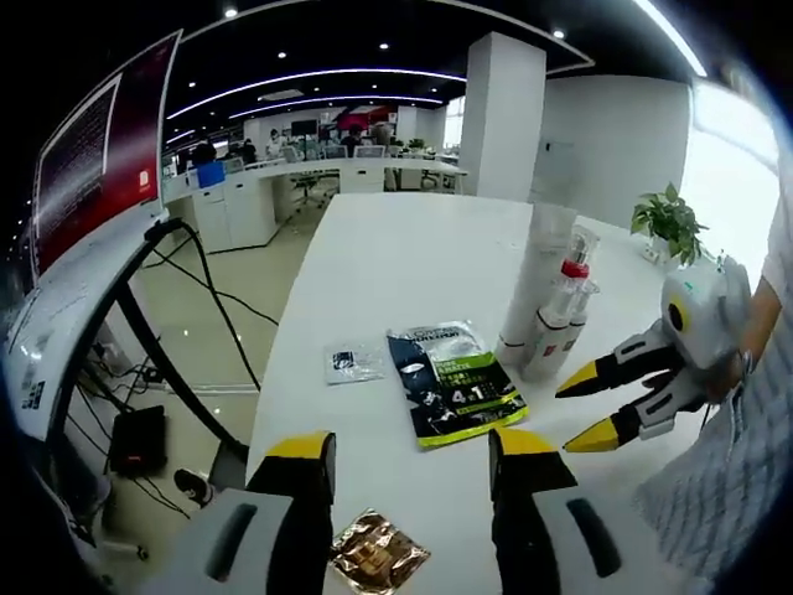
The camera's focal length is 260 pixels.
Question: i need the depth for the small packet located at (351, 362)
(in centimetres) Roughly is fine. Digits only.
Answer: 28

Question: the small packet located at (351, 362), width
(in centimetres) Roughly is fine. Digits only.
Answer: 7

